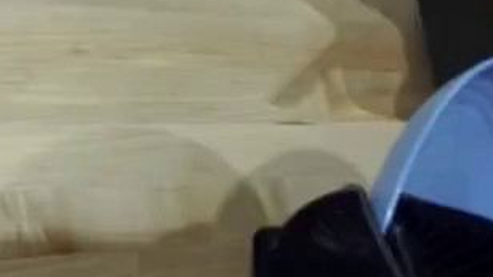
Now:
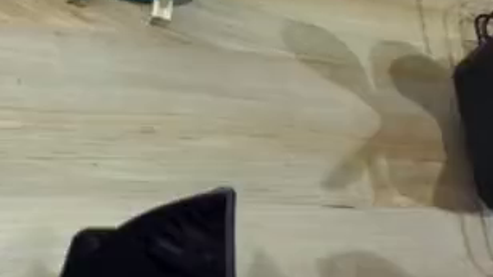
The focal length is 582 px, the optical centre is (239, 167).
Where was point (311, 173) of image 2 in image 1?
[261, 89]
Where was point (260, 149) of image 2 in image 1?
[203, 66]
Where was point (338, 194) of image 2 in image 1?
[291, 110]
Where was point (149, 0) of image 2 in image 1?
out of view
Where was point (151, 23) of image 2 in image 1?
out of view
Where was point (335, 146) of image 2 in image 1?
[286, 59]
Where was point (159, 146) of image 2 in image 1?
[91, 67]
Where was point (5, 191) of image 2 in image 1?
out of view
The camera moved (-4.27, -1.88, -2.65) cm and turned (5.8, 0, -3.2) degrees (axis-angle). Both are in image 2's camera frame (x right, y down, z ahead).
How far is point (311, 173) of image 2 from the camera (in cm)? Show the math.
Match in image 1: (261, 89)
Lens distortion: small
Corrected for the turn = (261, 89) rotated by (-5.8, 0, 3.2) degrees = (263, 150)
Parallax in x = 263 - 311 = -48 px
Pixels from centre = 263 - 239 = 24 px
Depth = (focal length · move right - pixels from centre · move ahead) / parallax = (582 · (-4.27) - 24 · (-2.65)) / (-48) = (-2485.14 - (-63.6)) / (-48) = -2421.54 / (-48) = 50.4 cm
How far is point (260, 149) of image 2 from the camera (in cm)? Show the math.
Match in image 1: (203, 66)
Lens distortion: small
Corrected for the turn = (203, 66) rotated by (-5.8, 0, 3.2) degrees = (207, 124)
Parallax in x = 207 - 260 = -53 px
Pixels from centre = 207 - 239 = -32 px
Depth = (focal length · move right - pixels from centre · move ahead) / parallax = (582 · (-4.27) - (-32) · (-2.65)) / (-53) = (-2485.14 - 84.8) / (-53) = -2569.94 / (-53) = 48.5 cm
